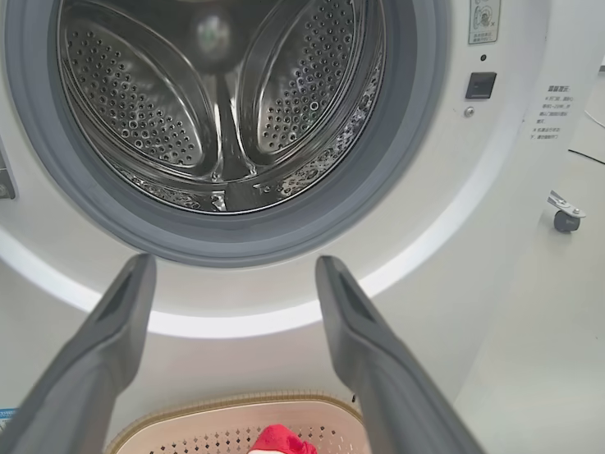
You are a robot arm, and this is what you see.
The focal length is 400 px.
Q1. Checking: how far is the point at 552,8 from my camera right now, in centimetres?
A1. 29.8 cm

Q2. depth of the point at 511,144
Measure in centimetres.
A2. 35.8 cm

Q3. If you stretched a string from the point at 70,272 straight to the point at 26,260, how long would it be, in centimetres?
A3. 3.9 cm

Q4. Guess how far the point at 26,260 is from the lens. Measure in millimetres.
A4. 319 mm

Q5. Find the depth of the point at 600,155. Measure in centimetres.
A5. 154.7 cm

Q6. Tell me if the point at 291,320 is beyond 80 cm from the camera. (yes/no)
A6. no

